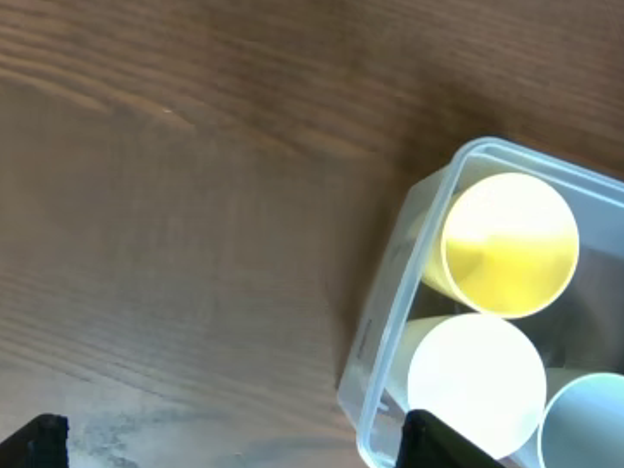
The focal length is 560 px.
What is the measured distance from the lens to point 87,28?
36.7cm

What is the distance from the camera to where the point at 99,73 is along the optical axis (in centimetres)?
36.7

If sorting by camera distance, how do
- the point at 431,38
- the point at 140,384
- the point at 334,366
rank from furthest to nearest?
the point at 431,38
the point at 334,366
the point at 140,384

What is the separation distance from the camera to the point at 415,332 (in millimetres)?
328

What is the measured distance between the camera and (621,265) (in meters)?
0.429

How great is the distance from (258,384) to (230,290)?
0.066m

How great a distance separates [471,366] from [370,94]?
0.196m

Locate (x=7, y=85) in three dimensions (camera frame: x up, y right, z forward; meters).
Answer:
(0.101, -0.205, 0.354)

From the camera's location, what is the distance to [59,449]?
0.085 meters

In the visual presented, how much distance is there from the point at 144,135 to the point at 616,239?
1.041 feet

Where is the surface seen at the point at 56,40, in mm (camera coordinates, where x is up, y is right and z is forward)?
(133, -174, 362)

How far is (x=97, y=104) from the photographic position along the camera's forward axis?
36.5 centimetres

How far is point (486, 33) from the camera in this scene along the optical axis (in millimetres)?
424

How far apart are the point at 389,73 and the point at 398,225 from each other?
0.351ft

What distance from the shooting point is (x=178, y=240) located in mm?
372

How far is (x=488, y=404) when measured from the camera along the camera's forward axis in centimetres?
31.3

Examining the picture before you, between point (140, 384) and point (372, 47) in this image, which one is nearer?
point (140, 384)

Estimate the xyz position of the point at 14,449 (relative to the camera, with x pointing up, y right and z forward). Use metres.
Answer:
(-0.030, -0.041, 0.072)

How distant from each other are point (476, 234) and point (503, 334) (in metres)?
0.058

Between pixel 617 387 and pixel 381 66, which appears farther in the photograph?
pixel 381 66

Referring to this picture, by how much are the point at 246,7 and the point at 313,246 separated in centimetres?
17.2

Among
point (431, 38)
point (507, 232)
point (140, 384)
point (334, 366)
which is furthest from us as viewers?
point (431, 38)

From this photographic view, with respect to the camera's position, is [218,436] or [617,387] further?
[218,436]
